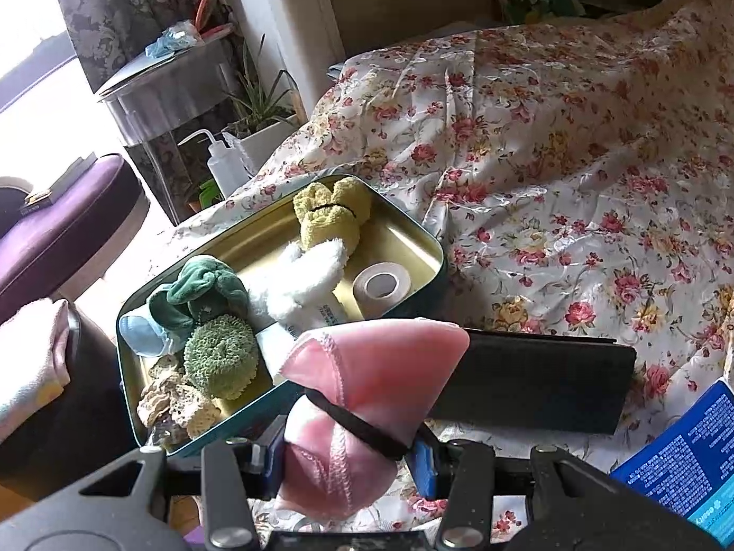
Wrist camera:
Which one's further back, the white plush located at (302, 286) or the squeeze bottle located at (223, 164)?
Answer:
the squeeze bottle
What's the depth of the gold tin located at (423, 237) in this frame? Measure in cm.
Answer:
33.1 centimetres
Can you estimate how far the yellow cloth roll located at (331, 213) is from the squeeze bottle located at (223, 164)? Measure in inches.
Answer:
17.1 inches
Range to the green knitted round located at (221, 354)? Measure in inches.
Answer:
11.4 inches
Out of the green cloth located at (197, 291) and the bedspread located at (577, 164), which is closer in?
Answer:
the green cloth
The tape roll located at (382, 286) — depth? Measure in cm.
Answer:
31.5 centimetres
